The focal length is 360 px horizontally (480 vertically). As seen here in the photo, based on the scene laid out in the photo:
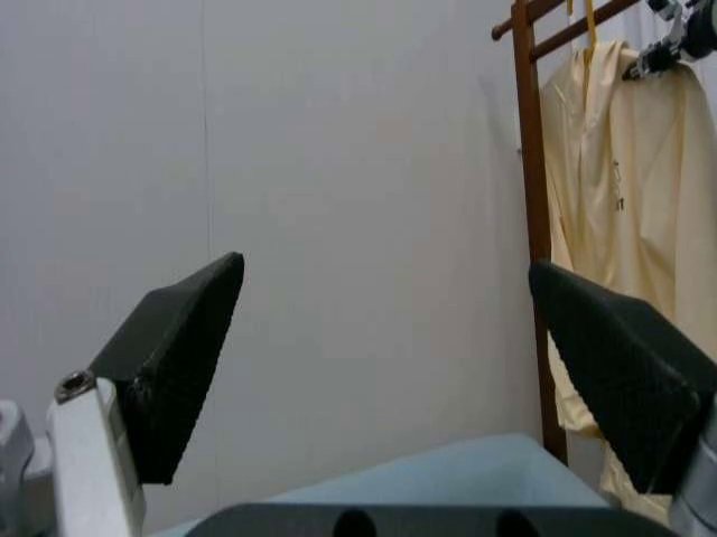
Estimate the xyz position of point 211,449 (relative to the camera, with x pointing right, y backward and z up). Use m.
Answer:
(-0.243, -0.610, -0.227)

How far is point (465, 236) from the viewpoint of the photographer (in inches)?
33.46

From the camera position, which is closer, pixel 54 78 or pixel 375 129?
pixel 54 78

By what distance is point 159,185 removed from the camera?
576 mm

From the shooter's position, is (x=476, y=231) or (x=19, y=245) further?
(x=476, y=231)

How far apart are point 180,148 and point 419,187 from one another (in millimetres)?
477

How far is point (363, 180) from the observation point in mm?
742

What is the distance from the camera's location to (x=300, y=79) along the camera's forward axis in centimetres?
70.2

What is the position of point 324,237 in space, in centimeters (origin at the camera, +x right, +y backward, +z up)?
(-5.9, -69.9, 4.7)

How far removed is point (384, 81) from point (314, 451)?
0.589 meters

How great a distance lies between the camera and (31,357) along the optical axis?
0.492 m

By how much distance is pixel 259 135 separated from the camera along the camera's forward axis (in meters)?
0.655

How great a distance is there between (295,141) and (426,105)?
327 millimetres

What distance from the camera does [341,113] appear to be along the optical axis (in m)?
0.731

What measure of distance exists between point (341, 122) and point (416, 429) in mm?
502

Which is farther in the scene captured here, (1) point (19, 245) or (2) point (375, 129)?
(2) point (375, 129)

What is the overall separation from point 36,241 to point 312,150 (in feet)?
1.429

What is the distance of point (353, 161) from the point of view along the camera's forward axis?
2.411 ft

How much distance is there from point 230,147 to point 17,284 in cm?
33.1

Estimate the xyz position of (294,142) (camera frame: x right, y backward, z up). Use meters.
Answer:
(-0.114, -0.683, 0.180)

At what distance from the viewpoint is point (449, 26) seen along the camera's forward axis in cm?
87.8
